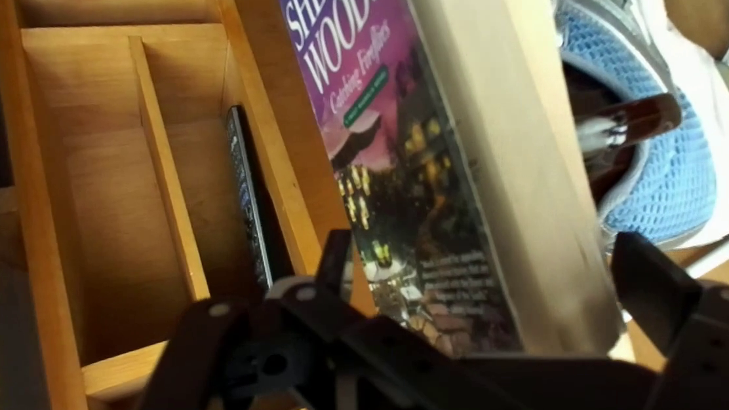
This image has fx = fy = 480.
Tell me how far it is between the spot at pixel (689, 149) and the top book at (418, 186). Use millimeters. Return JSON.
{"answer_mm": 136}
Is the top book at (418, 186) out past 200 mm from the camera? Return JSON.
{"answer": false}
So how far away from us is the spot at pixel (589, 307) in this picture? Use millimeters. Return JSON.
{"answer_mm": 116}
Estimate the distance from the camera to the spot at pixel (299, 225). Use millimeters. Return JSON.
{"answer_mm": 408}
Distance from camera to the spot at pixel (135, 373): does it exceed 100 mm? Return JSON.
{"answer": true}
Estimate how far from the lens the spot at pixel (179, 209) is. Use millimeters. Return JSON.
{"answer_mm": 381}
